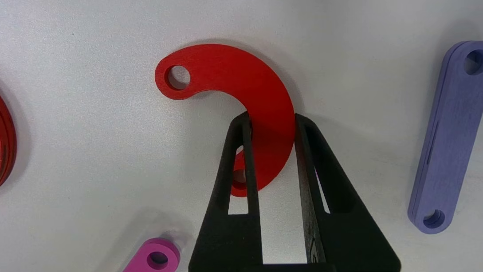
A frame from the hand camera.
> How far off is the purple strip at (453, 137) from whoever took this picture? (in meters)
Approx. 0.122 meters.
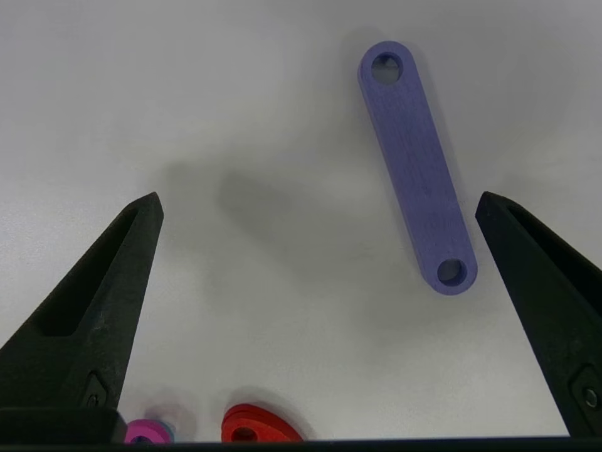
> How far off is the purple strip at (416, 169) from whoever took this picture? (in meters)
Approx. 0.133 meters.
